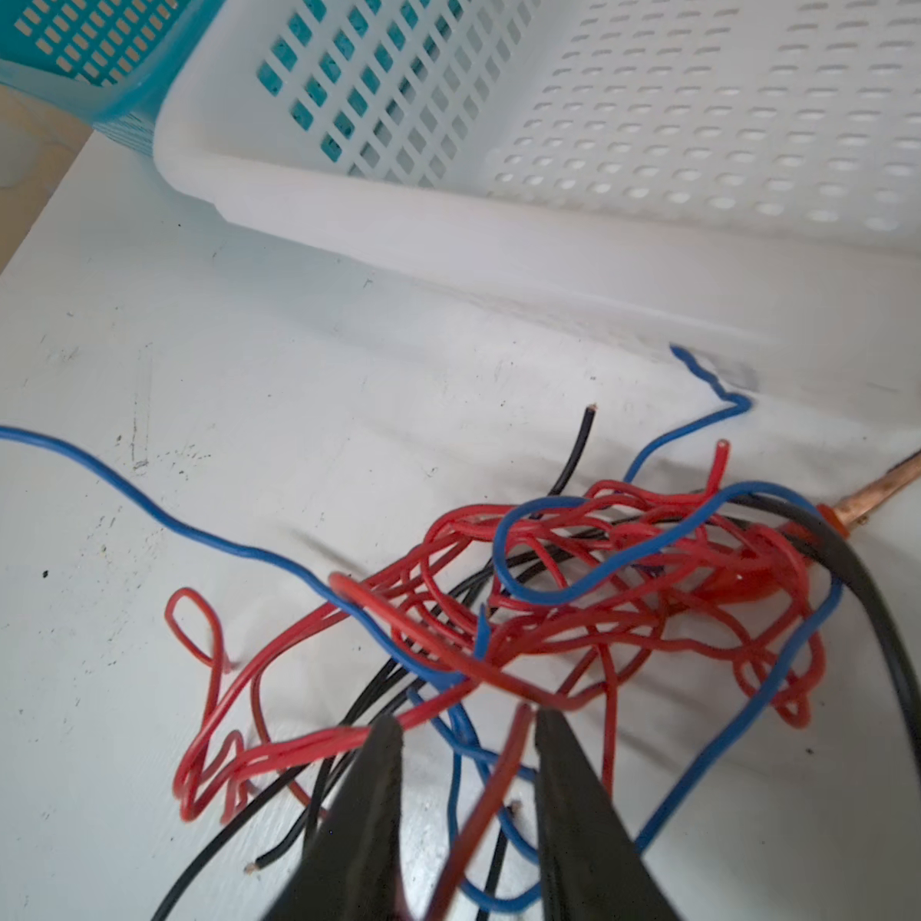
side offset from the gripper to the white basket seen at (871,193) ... right 0.131 m
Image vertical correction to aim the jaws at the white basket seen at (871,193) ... up
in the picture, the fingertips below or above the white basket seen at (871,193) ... below
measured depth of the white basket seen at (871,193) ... 0.164 m
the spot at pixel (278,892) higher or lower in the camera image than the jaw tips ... lower
